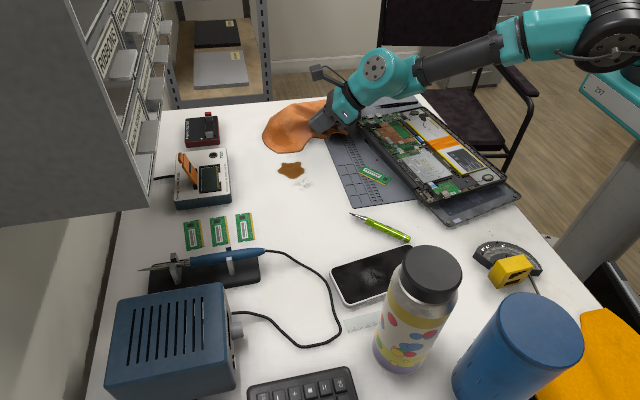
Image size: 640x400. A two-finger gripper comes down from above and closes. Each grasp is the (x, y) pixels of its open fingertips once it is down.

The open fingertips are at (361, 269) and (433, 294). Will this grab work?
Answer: No

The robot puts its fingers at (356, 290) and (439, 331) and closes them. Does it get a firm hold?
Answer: No

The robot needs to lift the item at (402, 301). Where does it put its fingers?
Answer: [[385, 268], [466, 306]]

